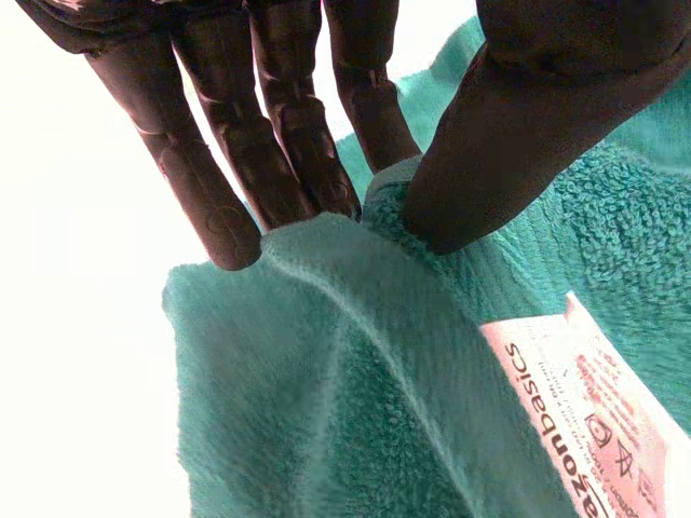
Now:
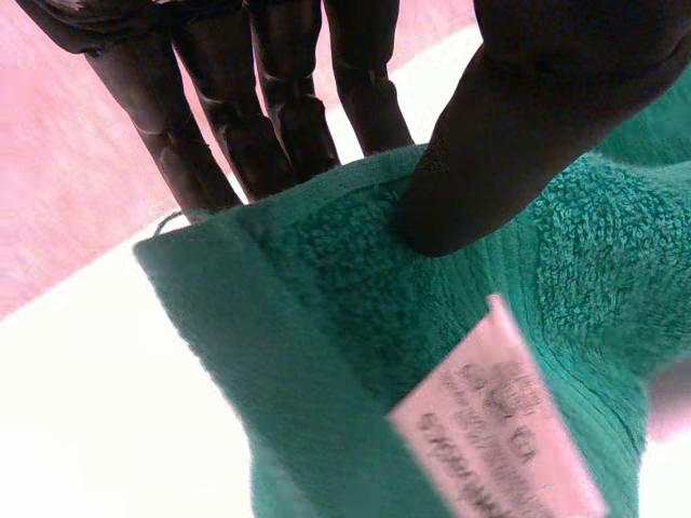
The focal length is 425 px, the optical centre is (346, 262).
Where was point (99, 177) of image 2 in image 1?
[36, 73]
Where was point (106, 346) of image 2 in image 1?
[34, 267]
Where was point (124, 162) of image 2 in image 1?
[68, 59]
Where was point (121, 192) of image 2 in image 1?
[64, 95]
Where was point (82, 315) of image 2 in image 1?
[9, 232]
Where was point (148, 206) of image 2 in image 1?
[97, 117]
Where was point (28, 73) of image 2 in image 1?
out of view
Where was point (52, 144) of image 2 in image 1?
out of view
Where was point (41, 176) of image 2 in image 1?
out of view
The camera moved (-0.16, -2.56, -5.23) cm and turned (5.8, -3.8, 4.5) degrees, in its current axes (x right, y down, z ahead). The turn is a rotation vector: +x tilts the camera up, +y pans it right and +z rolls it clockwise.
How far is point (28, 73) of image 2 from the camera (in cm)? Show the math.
Match in image 1: out of view, so can't triangulate
Depth by eye ≈ 54.6 cm
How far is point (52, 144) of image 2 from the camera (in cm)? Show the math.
Match in image 1: out of view, so can't triangulate
Depth by eye ≈ 58.0 cm
